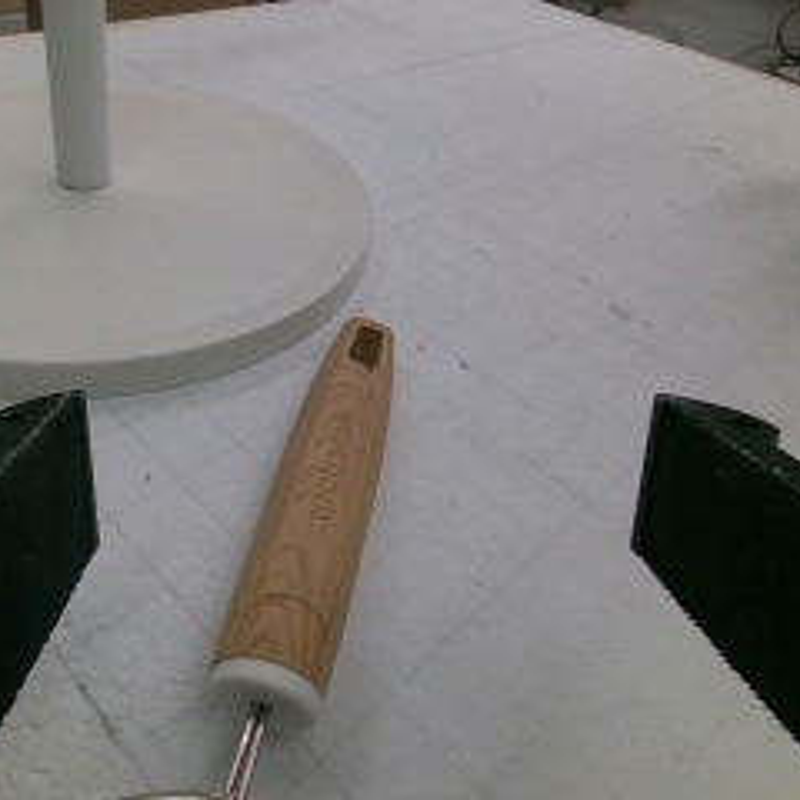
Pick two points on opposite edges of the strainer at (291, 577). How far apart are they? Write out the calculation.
True size ≈ 2.2 cm
Opposite edges: (248, 558), (349, 603)
Size in pixels = √((349 - 248)² + (603 - 558)²) = 111 px
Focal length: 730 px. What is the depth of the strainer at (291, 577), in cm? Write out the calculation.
Depth = focal length · true size / size in pixels = 730 · 2.2 / 111 = 14.5 cm
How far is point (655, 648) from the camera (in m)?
0.160
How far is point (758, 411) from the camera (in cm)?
22.7
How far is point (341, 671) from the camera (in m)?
0.148
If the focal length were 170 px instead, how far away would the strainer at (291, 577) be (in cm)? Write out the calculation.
Depth = focal length · true size / size in pixels = 170 · 2.2 / 111 = 3.4 cm
